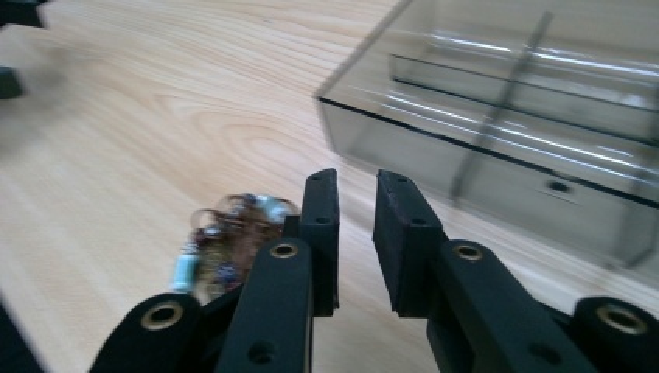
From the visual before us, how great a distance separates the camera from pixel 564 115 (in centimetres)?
16.5

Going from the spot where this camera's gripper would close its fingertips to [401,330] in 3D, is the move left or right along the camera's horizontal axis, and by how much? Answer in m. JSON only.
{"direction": "right", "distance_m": 0.018}

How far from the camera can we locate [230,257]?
13.7cm

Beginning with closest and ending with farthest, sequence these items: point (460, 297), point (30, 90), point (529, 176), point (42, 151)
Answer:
point (460, 297), point (529, 176), point (42, 151), point (30, 90)

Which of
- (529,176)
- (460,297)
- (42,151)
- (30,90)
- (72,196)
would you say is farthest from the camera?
(30,90)

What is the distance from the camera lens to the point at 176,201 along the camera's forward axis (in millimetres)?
182

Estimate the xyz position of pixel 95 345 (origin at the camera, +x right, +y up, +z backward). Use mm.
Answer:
(-98, -67, -141)

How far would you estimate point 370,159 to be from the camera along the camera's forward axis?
153 mm

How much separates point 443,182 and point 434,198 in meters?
0.021

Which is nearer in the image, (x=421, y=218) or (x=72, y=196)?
(x=421, y=218)

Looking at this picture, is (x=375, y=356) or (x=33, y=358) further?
(x=33, y=358)

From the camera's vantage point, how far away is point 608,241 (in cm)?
10.8

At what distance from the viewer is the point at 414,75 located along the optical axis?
0.668ft

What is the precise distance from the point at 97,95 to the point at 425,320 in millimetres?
283

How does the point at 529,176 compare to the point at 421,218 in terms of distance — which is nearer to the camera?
the point at 421,218

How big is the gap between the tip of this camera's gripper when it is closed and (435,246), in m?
0.041

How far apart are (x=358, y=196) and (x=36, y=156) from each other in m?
0.227

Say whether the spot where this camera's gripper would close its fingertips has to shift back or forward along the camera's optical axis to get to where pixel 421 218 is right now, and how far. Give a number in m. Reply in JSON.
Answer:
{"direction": "back", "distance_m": 0.036}

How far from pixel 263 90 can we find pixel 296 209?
9.9cm

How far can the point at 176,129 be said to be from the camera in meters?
0.217

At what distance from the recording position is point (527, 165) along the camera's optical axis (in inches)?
3.96

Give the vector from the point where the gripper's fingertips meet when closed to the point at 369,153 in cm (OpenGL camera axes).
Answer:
(0.9, 2.1, -3.7)

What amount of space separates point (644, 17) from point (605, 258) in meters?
0.166

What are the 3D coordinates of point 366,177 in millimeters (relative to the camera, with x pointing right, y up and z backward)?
(18, 4, -167)

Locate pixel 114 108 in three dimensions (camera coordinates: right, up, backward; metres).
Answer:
(-0.158, 0.057, -0.247)

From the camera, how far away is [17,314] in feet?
0.517

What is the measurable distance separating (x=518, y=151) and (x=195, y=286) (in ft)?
0.517
